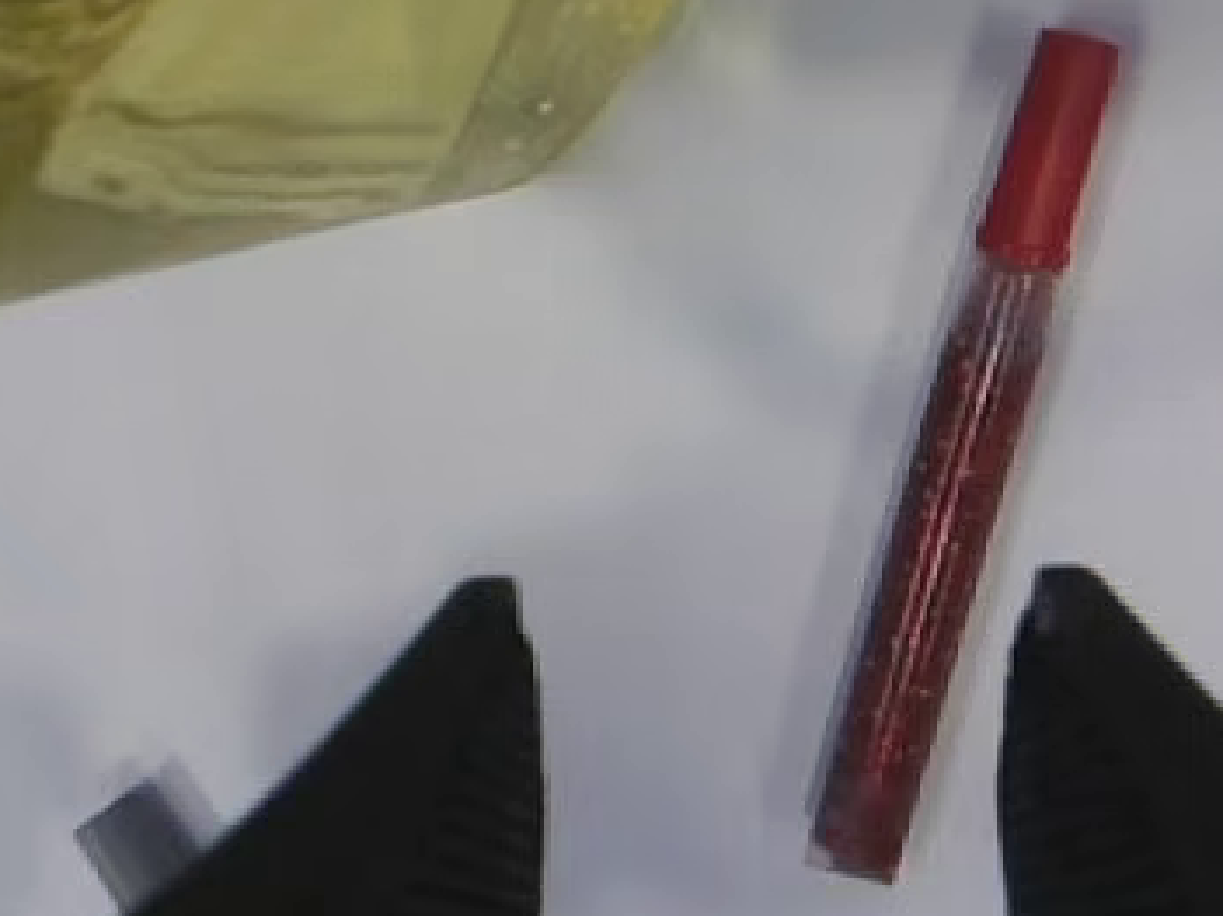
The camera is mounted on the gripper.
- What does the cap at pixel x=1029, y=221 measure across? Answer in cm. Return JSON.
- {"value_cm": 1.2}
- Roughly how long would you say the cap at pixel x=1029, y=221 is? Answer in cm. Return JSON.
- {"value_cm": 3.4}
